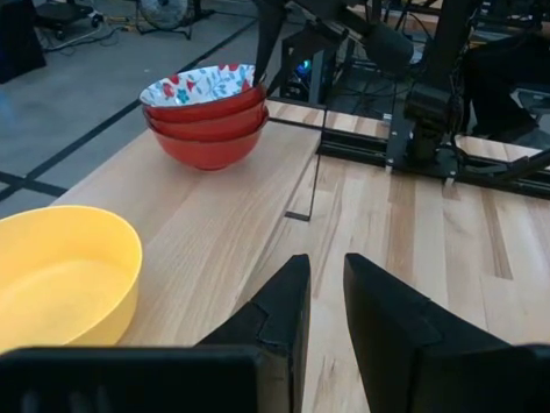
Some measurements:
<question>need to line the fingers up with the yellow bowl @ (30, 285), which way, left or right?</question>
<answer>left</answer>
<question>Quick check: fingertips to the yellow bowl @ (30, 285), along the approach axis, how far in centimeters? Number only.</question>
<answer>12.3</answer>
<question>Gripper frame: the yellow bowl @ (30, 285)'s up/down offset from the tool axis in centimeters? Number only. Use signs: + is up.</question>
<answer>-8.1</answer>
